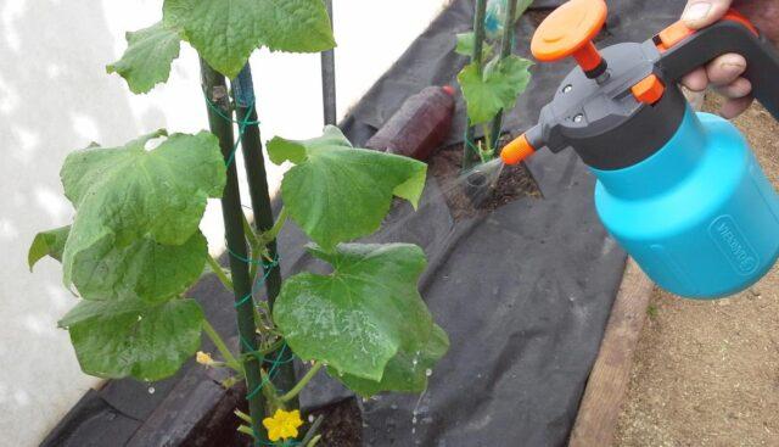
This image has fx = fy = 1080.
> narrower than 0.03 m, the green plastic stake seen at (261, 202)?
Yes
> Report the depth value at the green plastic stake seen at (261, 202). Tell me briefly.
Close to 1.25 m.
